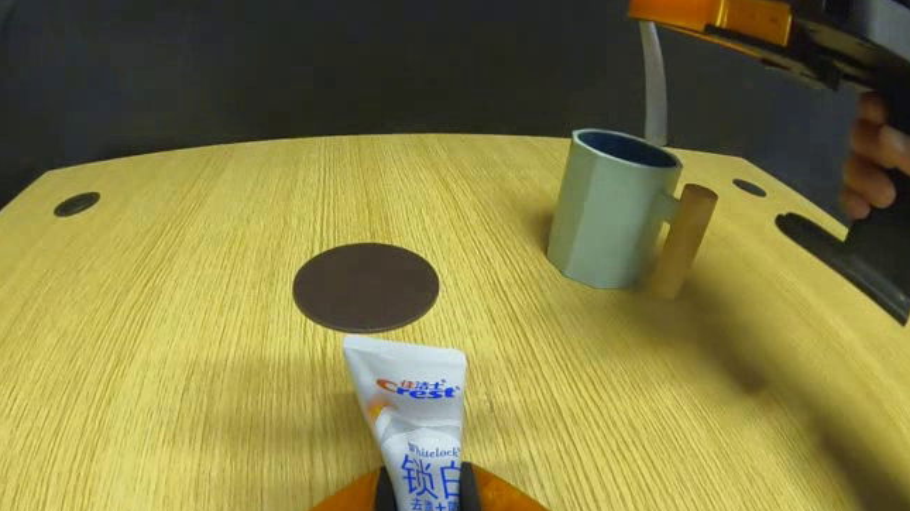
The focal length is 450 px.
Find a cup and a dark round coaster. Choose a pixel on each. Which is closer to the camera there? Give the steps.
Cup: at (617, 194), depth ≈ 27.0 cm
Dark round coaster: at (366, 285), depth ≈ 30.1 cm
Depths: 27.0 < 30.1
Answer: cup
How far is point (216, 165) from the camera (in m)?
0.477
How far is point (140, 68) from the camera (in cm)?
43.1
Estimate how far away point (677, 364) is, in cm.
25.1
